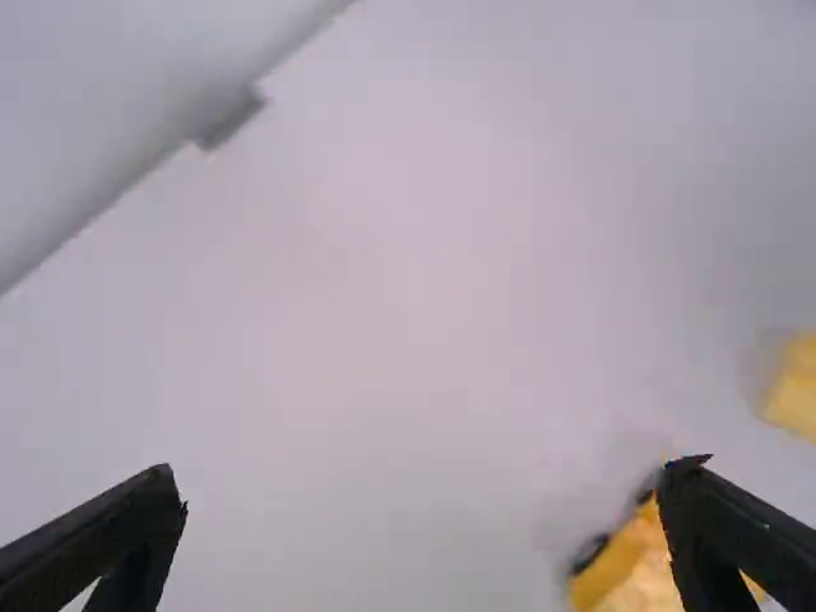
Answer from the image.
Operator: Side offset from my fingertips to the car @ x=625, y=566? Answer in a sentence.
Robot: Relative to the jaws, the side-to-side position of the car @ x=625, y=566 is 9.2 cm right.
Operator: how far forward along the approach axis is the car @ x=625, y=566 relative to the finger tips
Answer in a sentence.
Robot: The along-axis distance from the fingertips to the car @ x=625, y=566 works out to 7.8 cm.
Operator: I'd like to know the vertical offset, gripper frame, from my fingers' line to the car @ x=625, y=566. Answer in a sentence.
Robot: The up/down offset of the car @ x=625, y=566 from the tool axis, in the gripper frame, is 12.8 cm down.
